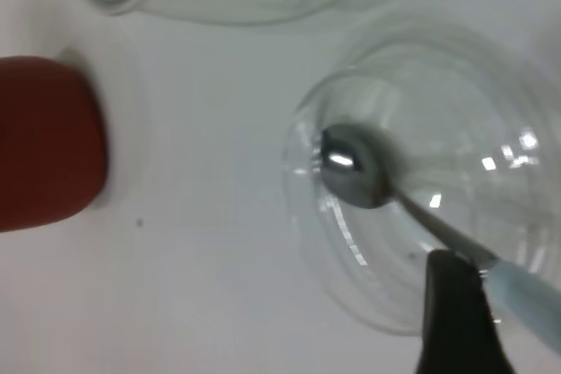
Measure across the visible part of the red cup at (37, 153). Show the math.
Actual size ≈ 9.0 cm
Opposite edges: (37, 58), (37, 225)
Size in the image = 225 − 58 = 167 px
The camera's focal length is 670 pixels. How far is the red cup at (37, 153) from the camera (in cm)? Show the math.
Distance = focal length × actual size / size in the image = 670 × 9.0 / 167 = 36.1 cm
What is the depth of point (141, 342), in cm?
37.7
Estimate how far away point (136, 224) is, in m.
0.359
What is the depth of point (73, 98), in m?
0.356
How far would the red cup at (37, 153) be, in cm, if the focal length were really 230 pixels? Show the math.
Distance = focal length × actual size / size in the image = 230 × 9.0 / 167 = 12.4 cm
